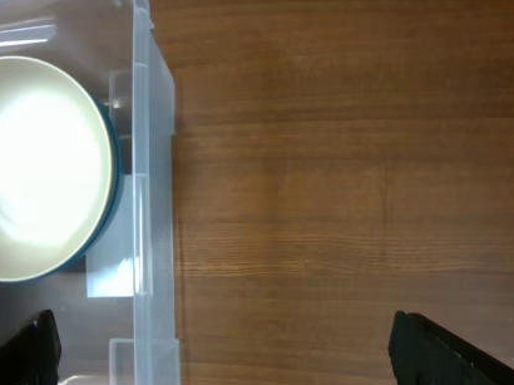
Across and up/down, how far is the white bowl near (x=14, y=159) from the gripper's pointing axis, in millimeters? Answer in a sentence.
Move the gripper 221mm to the left and 76mm down.
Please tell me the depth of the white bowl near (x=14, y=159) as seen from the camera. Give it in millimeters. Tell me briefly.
About 402mm from the camera.
